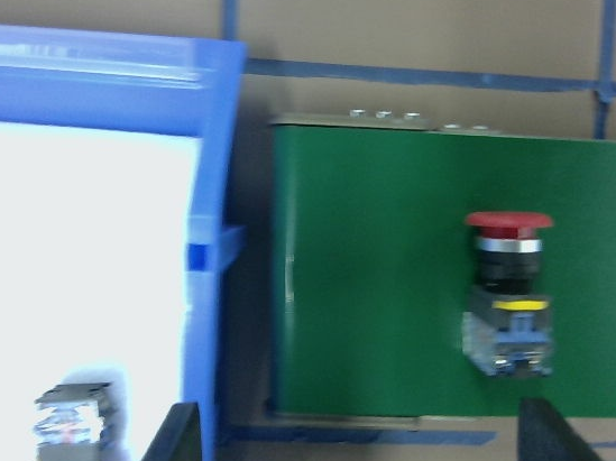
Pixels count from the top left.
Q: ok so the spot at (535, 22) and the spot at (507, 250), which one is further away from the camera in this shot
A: spot at (535, 22)
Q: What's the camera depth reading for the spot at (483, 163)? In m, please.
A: 0.271
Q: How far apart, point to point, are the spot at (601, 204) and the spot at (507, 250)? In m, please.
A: 0.063
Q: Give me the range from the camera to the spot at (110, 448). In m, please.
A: 0.315
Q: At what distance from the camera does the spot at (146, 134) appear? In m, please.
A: 0.309
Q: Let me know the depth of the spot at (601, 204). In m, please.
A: 0.276
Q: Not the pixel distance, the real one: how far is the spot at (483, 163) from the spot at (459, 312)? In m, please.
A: 0.080
